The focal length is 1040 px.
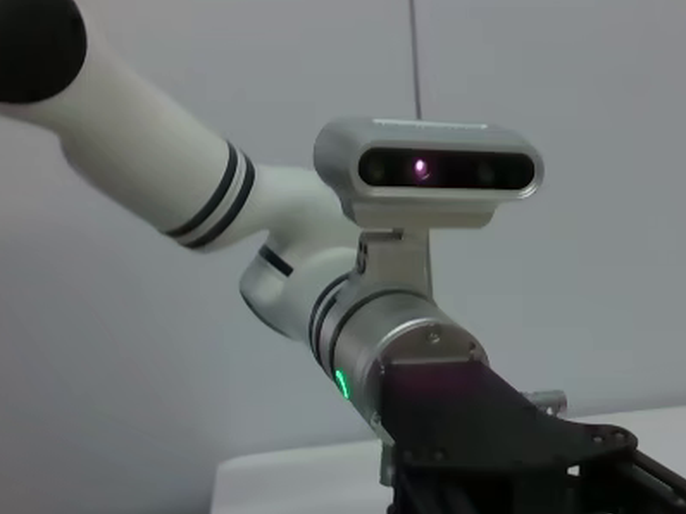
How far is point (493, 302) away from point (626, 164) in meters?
0.160

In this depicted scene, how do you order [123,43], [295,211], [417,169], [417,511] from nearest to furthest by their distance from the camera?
[417,511] < [417,169] < [295,211] < [123,43]

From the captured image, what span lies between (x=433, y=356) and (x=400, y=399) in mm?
52

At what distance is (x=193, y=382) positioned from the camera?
82.9cm

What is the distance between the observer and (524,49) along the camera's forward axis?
83.5 cm

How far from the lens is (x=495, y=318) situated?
86.3 centimetres

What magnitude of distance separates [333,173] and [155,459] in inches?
16.71

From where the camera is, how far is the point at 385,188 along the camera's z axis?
46.8 centimetres

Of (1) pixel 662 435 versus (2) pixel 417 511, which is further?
(1) pixel 662 435

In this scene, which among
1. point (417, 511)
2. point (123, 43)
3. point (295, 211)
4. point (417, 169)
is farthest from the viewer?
point (123, 43)

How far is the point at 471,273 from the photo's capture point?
2.807ft

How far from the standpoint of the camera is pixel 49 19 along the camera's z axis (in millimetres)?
491

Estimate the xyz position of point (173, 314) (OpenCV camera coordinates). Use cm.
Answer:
(-13.1, 4.5, 82.0)

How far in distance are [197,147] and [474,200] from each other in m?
0.148

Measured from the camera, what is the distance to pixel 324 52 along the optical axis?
2.687 feet

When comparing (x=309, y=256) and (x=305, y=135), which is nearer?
(x=309, y=256)

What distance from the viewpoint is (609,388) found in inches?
34.71

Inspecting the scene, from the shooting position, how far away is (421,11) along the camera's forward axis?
0.822m

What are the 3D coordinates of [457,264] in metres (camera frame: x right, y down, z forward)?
(0.094, 0.006, 0.853)

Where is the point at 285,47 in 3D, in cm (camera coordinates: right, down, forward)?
(-4.4, -16.2, 81.6)

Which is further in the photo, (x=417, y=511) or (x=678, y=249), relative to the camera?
(x=678, y=249)

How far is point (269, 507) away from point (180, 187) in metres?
0.277

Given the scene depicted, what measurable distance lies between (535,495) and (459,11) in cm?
54.1
